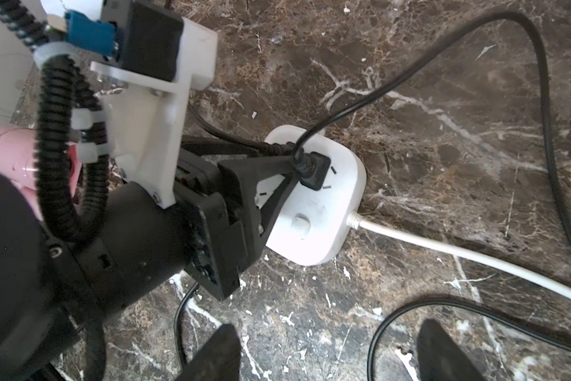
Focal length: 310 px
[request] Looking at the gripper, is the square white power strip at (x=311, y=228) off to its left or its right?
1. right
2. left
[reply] 2
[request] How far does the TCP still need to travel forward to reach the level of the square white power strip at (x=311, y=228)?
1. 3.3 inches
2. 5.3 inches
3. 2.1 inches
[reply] 2
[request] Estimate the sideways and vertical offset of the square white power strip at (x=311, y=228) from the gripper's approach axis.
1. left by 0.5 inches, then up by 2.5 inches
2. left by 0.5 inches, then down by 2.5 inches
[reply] 2
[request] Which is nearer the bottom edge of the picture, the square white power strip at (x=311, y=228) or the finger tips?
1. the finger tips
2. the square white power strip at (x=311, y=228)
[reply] 1
